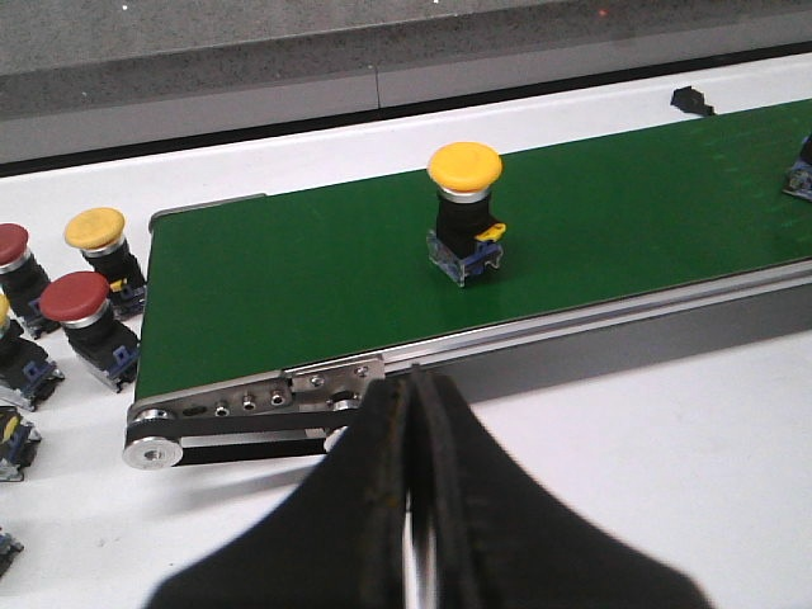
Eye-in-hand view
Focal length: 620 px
**Question:** For moving the yellow button near (463, 165) to the red button near (74, 297), state the direction in the image: up or down.
**Answer:** down

**Question:** Tell me which way the red button near (74, 297) should move sideways to be centred in the frame.
**Answer:** right

**Question:** Does the yellow button near (463, 165) measure more than 70mm in width?
**Answer:** no

**Question:** Which side is the red button near (74, 297) on compared to the yellow button near (463, 165) in the image, right or left?
**Answer:** left

